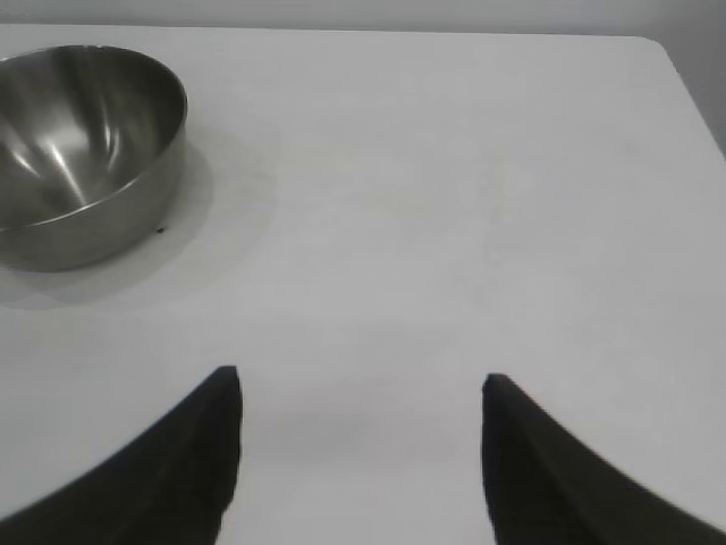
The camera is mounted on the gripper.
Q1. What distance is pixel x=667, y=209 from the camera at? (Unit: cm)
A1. 46.2 cm

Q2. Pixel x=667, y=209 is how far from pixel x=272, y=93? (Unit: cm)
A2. 37.5 cm

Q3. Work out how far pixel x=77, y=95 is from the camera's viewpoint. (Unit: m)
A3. 0.498 m

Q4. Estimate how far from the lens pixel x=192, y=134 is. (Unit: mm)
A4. 541 mm

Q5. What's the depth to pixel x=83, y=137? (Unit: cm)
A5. 50.1 cm

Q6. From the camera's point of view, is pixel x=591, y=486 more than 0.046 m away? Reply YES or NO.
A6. YES

